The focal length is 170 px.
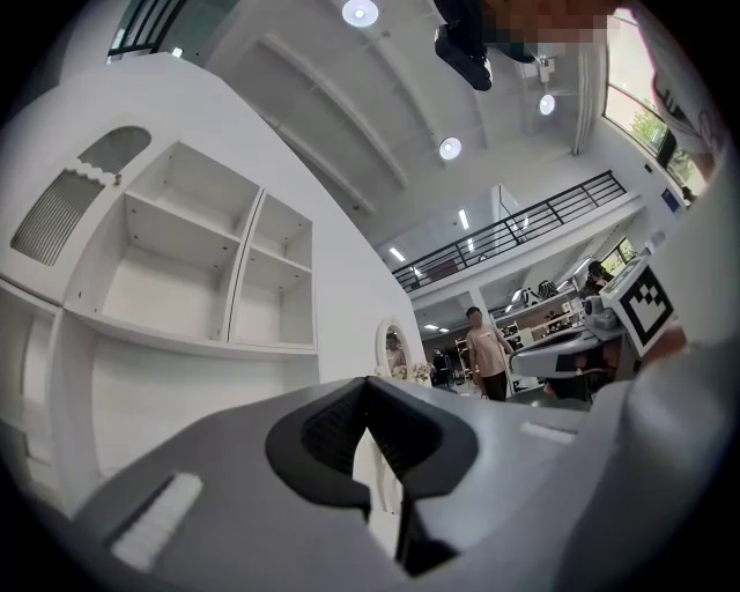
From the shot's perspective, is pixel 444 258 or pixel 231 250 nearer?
pixel 231 250

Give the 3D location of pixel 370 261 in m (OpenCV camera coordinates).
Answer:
(0.074, -0.328, 1.807)

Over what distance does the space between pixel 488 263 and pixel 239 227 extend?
4.327 metres

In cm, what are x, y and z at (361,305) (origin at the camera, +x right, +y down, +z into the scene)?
(-1.7, 9.8, 132.5)

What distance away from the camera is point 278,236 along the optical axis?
82.7 centimetres

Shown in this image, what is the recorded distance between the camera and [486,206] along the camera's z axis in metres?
4.752

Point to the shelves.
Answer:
(195,267)

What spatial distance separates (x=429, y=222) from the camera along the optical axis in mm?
5377

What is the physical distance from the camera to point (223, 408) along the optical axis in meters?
0.418

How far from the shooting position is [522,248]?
2976 mm

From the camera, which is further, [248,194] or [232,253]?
[248,194]

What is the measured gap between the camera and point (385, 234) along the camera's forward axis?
5.729 meters

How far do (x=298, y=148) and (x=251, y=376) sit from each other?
495.2 centimetres

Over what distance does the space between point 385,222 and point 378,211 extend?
0.453m

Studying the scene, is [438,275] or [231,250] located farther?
[438,275]

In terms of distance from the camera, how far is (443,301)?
4.002 meters

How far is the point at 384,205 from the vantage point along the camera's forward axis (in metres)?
5.339

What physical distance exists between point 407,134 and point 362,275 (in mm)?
4757
